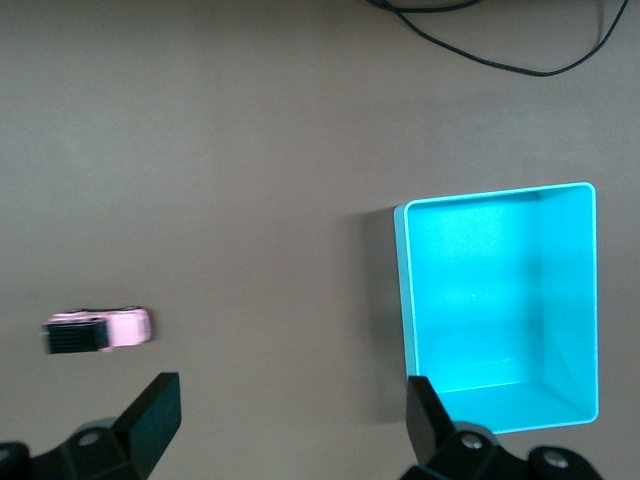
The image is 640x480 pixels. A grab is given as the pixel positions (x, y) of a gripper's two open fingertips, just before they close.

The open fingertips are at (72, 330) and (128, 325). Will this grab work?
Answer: No

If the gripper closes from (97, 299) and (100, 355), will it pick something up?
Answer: Yes

